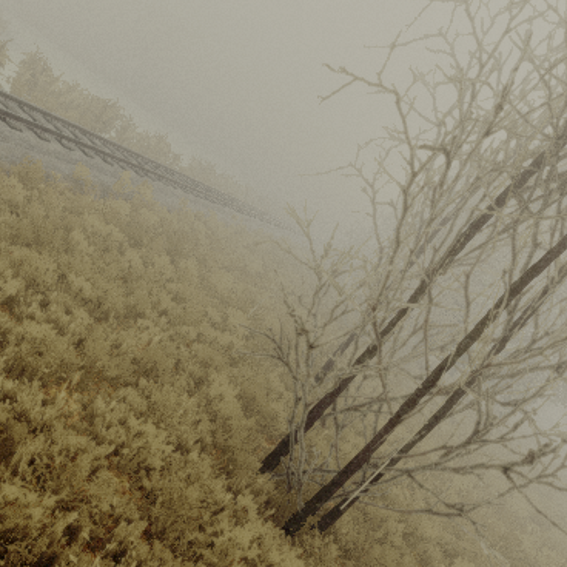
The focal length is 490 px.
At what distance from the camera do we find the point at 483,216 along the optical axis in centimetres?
607

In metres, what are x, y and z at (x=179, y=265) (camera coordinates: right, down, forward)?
(-2.57, -0.45, 11.75)

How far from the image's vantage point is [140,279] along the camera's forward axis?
9712 mm

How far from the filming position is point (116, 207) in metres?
10.7

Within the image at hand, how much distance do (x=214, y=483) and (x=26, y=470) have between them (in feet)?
6.92

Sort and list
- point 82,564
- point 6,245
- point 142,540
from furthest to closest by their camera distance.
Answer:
1. point 6,245
2. point 142,540
3. point 82,564

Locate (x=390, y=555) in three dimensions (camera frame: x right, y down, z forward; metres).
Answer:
(1.40, 3.66, 7.02)

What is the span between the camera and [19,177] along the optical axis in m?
9.35

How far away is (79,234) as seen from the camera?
856 cm

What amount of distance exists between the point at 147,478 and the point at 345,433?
556 cm

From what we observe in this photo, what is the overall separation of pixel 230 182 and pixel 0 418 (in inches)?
1251

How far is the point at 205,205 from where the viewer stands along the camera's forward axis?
21909 mm

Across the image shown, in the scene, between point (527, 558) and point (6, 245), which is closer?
point (6, 245)

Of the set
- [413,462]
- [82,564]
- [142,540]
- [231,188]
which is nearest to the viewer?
[82,564]

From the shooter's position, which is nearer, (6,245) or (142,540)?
(142,540)

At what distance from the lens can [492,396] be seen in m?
6.68

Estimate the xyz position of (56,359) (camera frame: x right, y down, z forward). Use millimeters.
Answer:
(-2553, 843, 5319)

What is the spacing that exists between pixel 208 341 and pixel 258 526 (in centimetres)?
427

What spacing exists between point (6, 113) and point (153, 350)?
7.63 meters

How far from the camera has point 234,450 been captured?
6.36 m

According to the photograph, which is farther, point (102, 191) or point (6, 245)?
point (102, 191)

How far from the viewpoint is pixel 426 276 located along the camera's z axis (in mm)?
5985

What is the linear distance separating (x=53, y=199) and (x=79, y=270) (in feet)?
7.76
